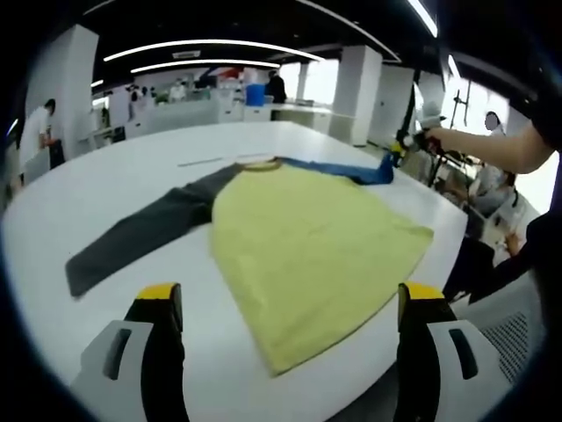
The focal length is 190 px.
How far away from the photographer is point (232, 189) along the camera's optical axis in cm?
35.7

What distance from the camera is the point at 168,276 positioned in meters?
0.19

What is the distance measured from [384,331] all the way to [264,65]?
271.92 inches

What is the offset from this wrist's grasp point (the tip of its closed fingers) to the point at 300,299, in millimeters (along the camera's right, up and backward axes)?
(17, -53, -69)

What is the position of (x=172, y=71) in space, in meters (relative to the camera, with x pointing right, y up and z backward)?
(-3.607, 4.235, -3.768)

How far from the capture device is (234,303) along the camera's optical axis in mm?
180

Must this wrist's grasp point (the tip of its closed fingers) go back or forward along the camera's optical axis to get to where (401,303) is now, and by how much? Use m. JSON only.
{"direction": "back", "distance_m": 0.045}

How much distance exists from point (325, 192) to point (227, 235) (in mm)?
225

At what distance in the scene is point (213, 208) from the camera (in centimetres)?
30.6

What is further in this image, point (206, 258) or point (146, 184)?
point (146, 184)

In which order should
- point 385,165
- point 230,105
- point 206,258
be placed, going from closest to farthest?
point 206,258 → point 385,165 → point 230,105

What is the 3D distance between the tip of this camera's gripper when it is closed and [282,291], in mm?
88

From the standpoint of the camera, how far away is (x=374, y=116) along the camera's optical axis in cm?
405.1

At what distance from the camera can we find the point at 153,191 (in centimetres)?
33.1

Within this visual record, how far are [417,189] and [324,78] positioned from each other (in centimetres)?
528.0

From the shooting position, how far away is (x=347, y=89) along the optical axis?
135.16 inches

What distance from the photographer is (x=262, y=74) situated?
501.3cm

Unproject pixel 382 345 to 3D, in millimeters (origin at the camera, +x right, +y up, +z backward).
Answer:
(101, -148, -139)

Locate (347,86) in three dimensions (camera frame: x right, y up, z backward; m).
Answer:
(1.327, 2.724, -3.403)

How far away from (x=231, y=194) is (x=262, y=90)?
2483 millimetres

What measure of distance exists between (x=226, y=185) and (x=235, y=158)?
0.18 meters

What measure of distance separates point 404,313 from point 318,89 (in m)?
5.79

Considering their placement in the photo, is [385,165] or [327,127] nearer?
[385,165]

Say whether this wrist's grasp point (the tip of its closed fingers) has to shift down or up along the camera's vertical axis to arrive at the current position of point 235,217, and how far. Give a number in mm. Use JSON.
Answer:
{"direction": "up", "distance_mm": 35}

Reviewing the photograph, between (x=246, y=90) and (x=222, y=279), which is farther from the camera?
(x=246, y=90)

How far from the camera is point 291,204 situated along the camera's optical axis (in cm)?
34.2

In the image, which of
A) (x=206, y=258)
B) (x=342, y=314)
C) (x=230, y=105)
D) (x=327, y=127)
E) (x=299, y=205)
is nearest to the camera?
(x=342, y=314)
